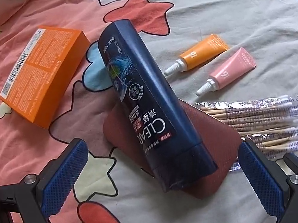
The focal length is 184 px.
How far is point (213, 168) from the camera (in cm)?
9.4
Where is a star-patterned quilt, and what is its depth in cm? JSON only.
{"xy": [243, 4], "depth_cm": 20.7}
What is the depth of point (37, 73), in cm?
14.5
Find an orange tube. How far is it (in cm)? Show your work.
Position in the image: (200, 56)
Endpoints: (189, 49), (200, 66)
Size in the image = √((200 − 189)² + (66 − 49)²) = 20 px
Real size ≈ 2.0 cm
Distance = focal length × real size ÷ size in the image = 184 × 2.0 ÷ 20 = 18.4 cm
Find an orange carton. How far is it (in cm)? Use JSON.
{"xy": [45, 72], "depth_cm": 14.4}
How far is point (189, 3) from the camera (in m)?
0.206
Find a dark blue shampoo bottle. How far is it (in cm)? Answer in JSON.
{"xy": [151, 105], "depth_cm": 11.0}
